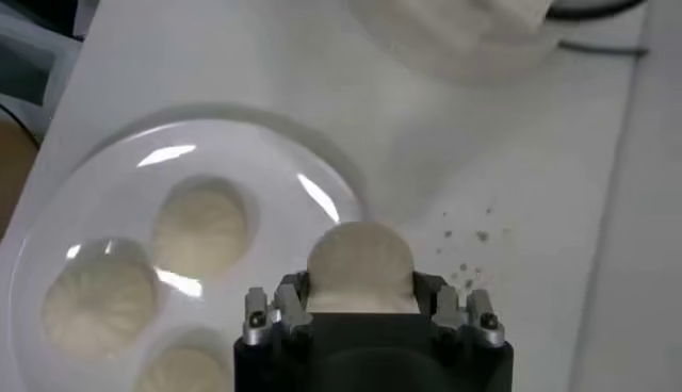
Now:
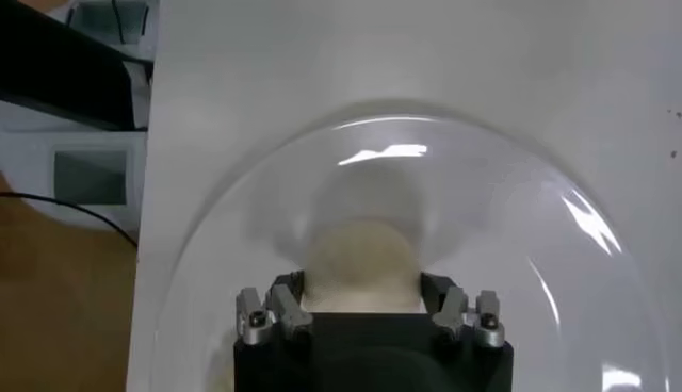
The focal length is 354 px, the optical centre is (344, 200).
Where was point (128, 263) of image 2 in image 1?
[27, 162]
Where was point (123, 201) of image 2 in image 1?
[39, 102]
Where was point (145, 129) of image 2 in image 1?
[81, 39]
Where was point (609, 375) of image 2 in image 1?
hidden
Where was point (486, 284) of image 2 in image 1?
[292, 261]
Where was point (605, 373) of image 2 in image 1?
hidden
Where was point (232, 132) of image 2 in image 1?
[145, 95]
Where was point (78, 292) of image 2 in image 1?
out of view
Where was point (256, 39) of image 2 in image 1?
[187, 30]
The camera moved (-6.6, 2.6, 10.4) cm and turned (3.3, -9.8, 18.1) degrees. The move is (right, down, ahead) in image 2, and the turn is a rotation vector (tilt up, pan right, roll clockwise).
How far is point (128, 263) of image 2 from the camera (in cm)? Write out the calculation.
In image 1: (27, 162)
Lens distortion: small
With the camera's turn undone = (27, 162) rotated by (-3.3, 9.8, -18.1) degrees = (127, 265)
Shift in y = 265 − 263 = 2 px, too small to triangulate
Depth by eye ≈ 99.6 cm
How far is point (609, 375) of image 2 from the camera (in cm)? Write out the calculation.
In image 1: hidden, so can't triangulate
Depth by eye ≈ 23.1 cm
